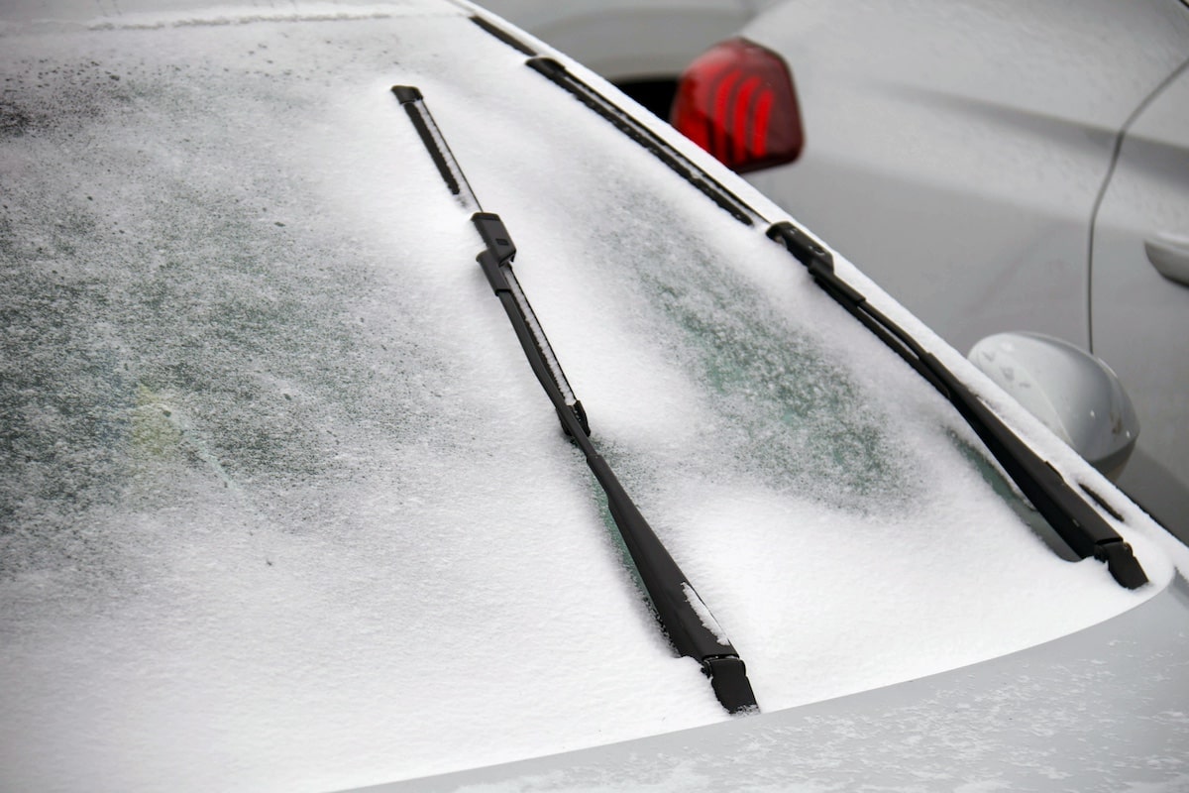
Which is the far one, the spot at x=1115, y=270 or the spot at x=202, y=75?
the spot at x=1115, y=270
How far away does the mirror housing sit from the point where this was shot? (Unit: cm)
167 centimetres
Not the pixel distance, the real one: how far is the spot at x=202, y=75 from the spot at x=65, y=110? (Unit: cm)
15 centimetres
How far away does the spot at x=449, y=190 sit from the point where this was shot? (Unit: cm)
164 centimetres
